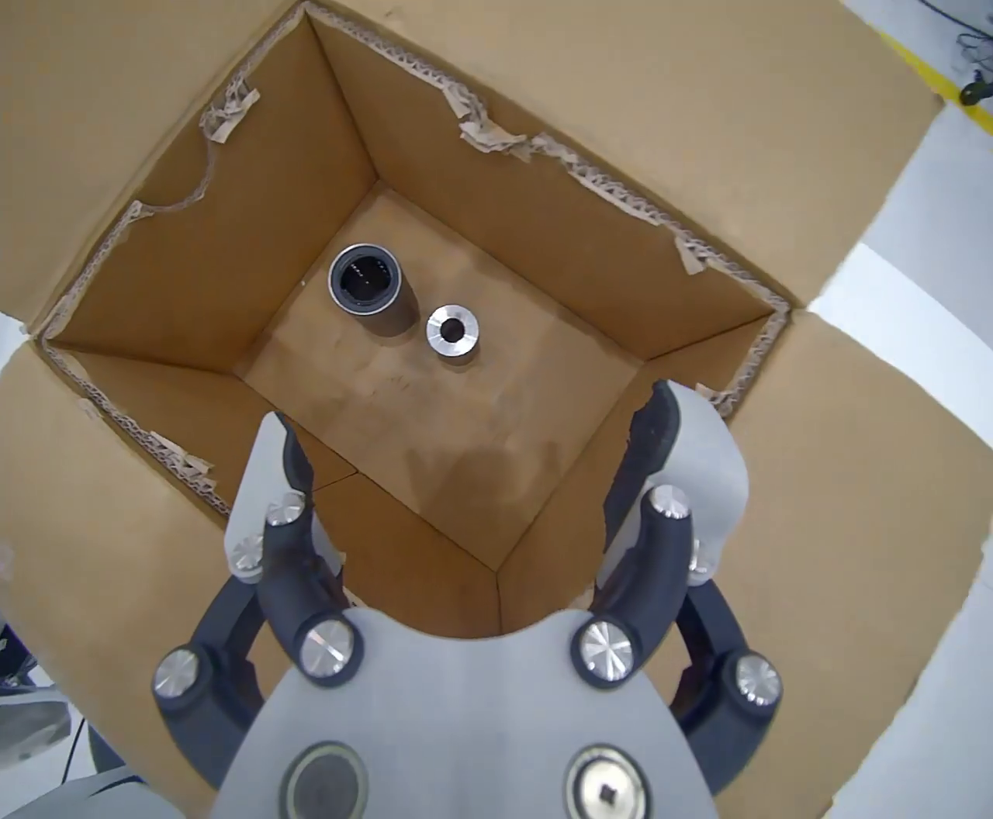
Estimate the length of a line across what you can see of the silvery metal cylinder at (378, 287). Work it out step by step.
True span ≈ 4.7 cm
Opposite edges: (340, 307), (402, 275)
Apparent span = √((402 − 340)² + (307 − 275)²) = 70 px
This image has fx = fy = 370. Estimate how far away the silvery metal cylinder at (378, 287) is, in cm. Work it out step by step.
Distance from the camera = focal length × true span / apparent span = 370 × 4.7 / 70 = 24.8 cm
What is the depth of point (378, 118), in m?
0.234
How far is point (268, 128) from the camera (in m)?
0.207
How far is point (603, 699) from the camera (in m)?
0.053
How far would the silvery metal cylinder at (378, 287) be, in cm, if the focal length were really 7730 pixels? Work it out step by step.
Distance from the camera = focal length × true span / apparent span = 7730 × 4.7 / 70 = 519.0 cm
